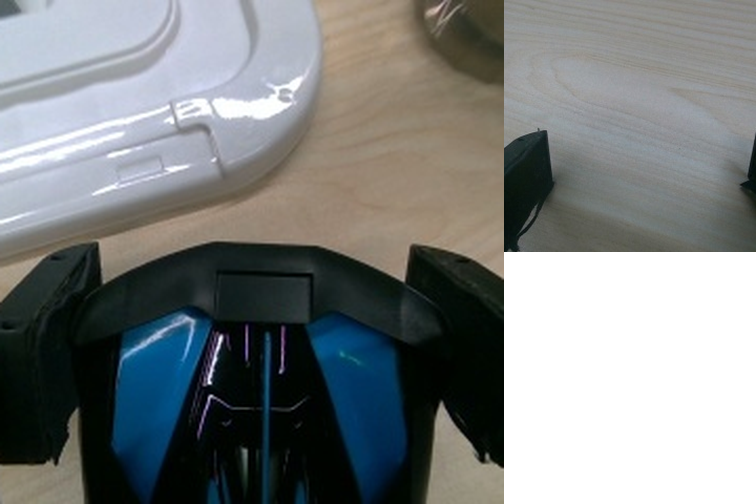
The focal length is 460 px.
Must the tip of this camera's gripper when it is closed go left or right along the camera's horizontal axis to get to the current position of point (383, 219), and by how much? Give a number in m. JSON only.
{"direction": "right", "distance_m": 0.036}

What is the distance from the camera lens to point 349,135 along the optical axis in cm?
13.2

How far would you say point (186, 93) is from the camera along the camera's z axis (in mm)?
120

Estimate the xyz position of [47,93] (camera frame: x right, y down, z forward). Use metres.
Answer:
(-0.054, -0.042, 0.116)

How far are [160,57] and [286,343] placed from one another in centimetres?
8.9

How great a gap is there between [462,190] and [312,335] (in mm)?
84

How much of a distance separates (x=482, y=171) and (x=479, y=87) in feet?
0.086

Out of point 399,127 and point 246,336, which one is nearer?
point 246,336

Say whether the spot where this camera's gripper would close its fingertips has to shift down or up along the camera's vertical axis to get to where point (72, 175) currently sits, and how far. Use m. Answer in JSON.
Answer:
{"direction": "up", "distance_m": 0.027}

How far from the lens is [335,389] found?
0.233 feet

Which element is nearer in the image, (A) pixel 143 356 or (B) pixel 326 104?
(A) pixel 143 356

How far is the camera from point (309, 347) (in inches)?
2.84

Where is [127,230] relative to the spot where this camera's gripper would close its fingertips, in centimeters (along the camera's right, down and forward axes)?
(-3.4, -1.3, 0.6)

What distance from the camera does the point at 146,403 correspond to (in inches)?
2.70

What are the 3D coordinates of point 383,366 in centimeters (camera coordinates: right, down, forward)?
(2.0, 1.8, 7.2)

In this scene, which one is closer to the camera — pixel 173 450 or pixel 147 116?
pixel 173 450

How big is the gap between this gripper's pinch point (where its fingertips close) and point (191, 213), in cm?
2.6

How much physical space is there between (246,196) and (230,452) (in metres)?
0.072

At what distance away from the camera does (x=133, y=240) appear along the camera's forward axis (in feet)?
0.393

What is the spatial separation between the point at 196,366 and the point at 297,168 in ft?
0.246

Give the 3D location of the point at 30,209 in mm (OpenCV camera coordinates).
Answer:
(-55, -11, 109)

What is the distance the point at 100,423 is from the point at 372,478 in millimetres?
43

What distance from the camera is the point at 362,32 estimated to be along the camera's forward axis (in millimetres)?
139

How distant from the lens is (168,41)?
0.123 meters

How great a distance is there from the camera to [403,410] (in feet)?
0.235
